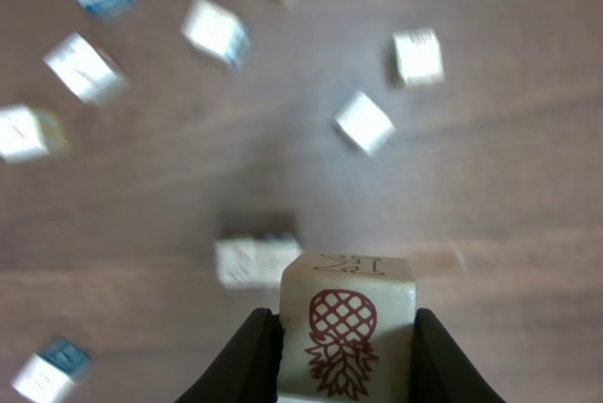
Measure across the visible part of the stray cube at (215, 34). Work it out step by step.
Physical size ≈ 3.2 cm
Opposite edges: (206, 52), (228, 11)
Apparent size = √((228 − 206)² + (52 − 11)²) = 47 px
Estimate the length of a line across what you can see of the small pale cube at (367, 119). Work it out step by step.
Physical size ≈ 3.2 cm
Opposite edges: (348, 139), (379, 108)
Apparent size = √((379 − 348)² + (139 − 108)²) = 44 px
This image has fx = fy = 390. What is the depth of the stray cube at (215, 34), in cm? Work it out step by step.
Distance = focal length × physical size / apparent size = 390 × 3.2 / 47 = 26.6 cm
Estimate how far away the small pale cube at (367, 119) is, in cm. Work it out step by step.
Distance = focal length × physical size / apparent size = 390 × 3.2 / 44 = 28.4 cm
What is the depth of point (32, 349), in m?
0.32
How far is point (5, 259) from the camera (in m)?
0.31
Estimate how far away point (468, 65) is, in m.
0.32
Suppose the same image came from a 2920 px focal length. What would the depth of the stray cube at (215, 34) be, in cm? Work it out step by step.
Distance = focal length × physical size / apparent size = 2920 × 3.2 / 47 = 198.8 cm
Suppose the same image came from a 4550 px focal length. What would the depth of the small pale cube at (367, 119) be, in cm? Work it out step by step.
Distance = focal length × physical size / apparent size = 4550 × 3.2 / 44 = 330.9 cm
